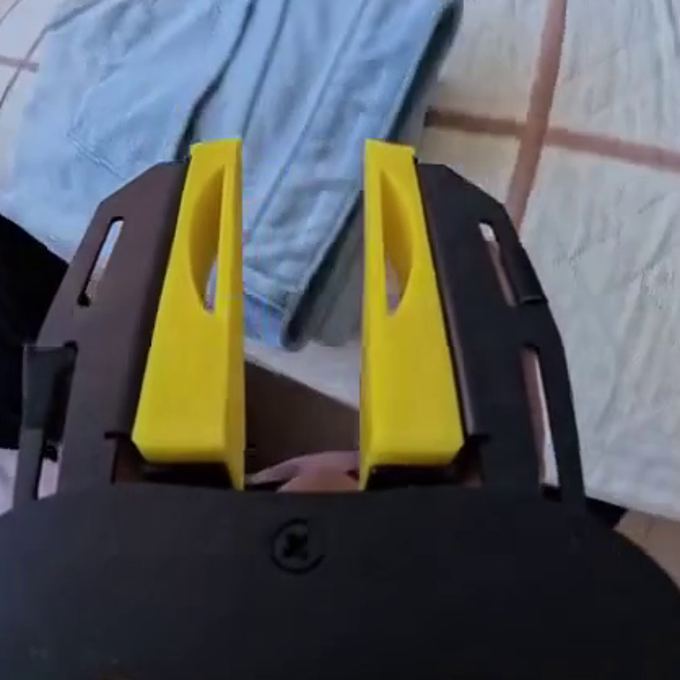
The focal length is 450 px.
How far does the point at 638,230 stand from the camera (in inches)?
8.31

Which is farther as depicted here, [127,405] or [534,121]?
[534,121]

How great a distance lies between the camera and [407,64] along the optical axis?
0.628ft

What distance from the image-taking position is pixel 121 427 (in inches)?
2.60

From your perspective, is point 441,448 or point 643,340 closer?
point 441,448

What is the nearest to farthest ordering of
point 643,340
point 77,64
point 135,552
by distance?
point 135,552
point 643,340
point 77,64

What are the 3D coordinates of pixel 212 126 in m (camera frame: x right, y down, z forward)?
(-0.076, -0.123, 0.241)

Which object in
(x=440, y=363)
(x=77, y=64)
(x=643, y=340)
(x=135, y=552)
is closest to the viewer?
(x=135, y=552)

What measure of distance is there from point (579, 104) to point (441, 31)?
0.099m

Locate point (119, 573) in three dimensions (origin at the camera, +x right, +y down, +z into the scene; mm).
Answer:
(-25, 30, 49)

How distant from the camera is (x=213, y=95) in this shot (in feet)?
0.791

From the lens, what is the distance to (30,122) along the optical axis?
34.9cm

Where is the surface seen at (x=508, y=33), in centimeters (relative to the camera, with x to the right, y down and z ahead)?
(11.5, -19.0, 23.8)

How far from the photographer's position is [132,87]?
274 mm

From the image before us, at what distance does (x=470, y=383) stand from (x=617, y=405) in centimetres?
19.4

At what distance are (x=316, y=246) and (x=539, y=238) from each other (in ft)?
0.393

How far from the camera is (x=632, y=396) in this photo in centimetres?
21.6

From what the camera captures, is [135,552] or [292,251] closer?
[135,552]

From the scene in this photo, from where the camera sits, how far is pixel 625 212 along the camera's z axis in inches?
8.41

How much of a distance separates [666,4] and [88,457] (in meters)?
0.381

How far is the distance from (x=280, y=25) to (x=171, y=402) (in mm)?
240

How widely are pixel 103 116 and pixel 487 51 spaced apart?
28.4cm

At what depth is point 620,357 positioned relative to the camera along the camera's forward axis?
0.710ft
